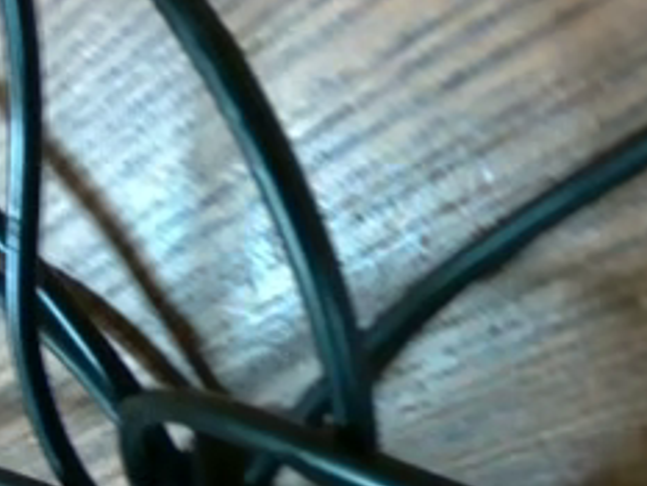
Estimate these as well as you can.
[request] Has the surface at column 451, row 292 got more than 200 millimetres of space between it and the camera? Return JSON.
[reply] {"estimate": false}
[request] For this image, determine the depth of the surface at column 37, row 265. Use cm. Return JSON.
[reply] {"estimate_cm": 11.4}
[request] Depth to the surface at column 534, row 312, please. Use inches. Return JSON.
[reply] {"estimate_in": 3.5}
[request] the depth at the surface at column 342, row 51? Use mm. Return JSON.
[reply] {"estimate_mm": 93}
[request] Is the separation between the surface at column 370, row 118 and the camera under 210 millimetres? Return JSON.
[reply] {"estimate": true}
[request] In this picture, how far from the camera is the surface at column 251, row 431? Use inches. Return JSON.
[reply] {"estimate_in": 3.4}
